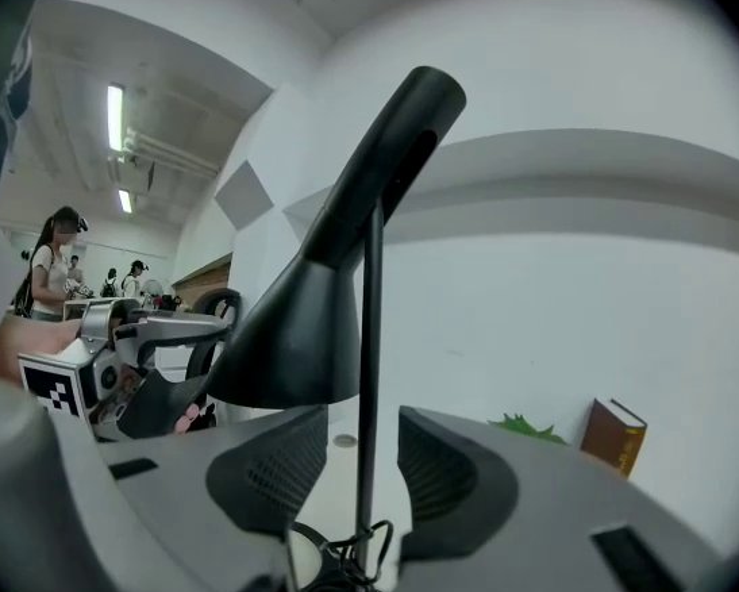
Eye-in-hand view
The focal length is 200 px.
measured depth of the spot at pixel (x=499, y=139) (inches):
13
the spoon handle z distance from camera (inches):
spoon handle not visible
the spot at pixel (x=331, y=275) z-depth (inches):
5
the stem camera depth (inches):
4
